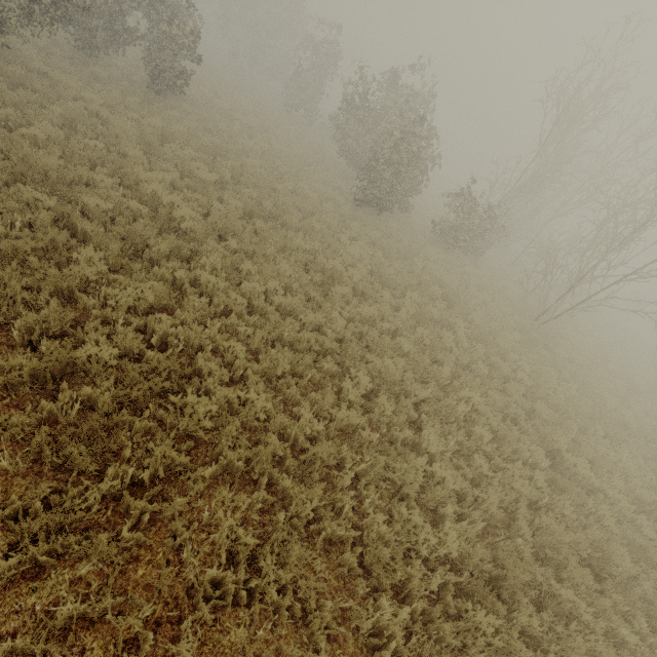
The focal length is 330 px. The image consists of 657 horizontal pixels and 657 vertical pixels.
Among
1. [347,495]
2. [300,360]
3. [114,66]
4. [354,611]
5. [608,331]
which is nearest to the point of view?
[354,611]

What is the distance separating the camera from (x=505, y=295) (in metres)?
17.5

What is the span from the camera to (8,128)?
8.28 meters

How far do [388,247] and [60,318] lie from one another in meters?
11.9

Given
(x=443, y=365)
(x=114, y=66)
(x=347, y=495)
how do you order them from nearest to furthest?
(x=347, y=495) < (x=443, y=365) < (x=114, y=66)

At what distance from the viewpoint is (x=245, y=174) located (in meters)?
12.6

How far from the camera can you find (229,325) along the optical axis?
6609 mm

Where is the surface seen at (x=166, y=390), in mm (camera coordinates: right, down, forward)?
(-2407, 925, 4891)

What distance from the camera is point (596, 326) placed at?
2269 centimetres

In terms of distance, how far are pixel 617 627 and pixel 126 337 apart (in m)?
9.08

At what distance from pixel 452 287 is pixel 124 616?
13934 mm

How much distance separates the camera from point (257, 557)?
158 inches

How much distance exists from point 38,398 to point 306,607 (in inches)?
164

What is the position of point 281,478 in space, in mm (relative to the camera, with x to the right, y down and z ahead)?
(-671, 2160, 4719)

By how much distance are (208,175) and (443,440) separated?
401 inches

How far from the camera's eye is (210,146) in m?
13.0

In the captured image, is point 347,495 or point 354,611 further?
point 347,495

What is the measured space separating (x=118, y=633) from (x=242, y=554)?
4.02 feet

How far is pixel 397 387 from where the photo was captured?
7133 mm

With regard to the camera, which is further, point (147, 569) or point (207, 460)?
point (207, 460)

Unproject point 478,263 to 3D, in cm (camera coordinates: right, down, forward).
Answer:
(925, -401, 2020)

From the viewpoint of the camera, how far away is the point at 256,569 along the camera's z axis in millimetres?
3916
